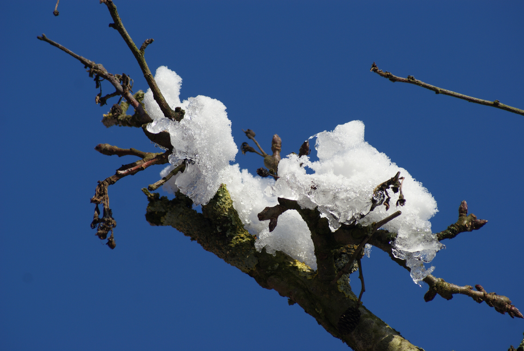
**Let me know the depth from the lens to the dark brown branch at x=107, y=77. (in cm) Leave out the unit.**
21.1

